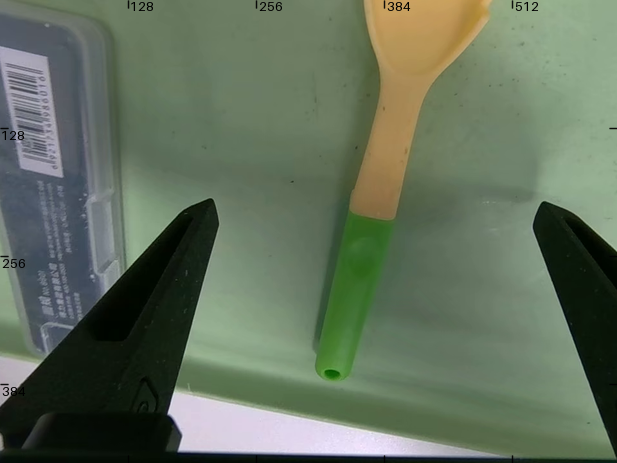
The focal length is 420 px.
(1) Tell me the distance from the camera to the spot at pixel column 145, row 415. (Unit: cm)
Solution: 6.5 cm
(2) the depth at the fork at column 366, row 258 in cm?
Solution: 13.7 cm
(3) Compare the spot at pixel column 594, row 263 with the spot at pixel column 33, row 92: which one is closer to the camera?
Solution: the spot at pixel column 594, row 263
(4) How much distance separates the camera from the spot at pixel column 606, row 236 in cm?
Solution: 14.0 cm
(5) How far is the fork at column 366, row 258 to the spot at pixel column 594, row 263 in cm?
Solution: 6.5 cm
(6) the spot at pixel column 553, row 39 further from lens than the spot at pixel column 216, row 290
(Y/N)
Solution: N
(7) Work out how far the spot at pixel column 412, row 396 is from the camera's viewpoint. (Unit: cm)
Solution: 18.0 cm
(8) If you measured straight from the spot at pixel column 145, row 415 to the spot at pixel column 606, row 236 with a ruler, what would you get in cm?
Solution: 15.2 cm
